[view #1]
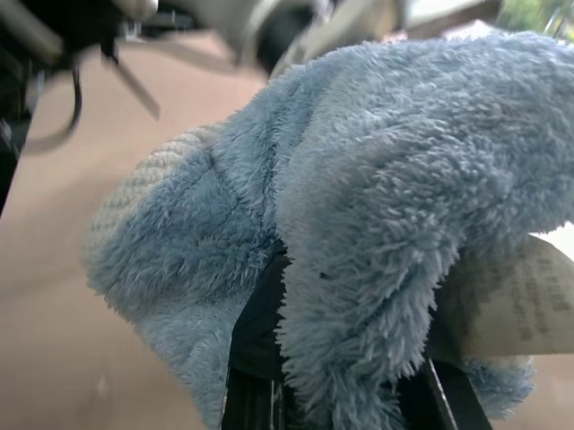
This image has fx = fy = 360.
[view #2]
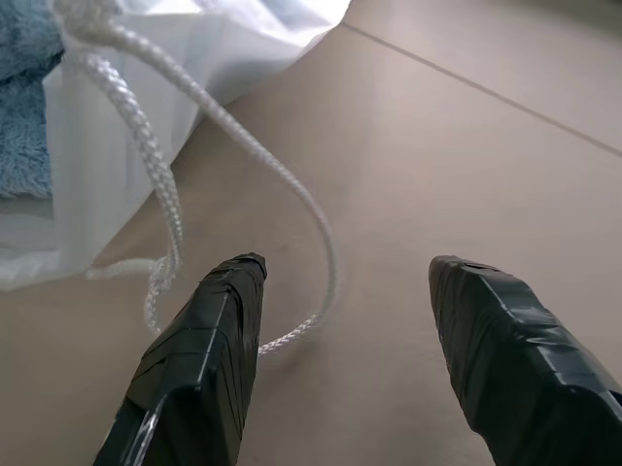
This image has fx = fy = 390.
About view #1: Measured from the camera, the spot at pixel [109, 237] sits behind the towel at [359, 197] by 0.03 m.
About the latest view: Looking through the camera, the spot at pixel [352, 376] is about 0.10 m away.
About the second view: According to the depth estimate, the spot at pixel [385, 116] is 0.17 m from the camera.
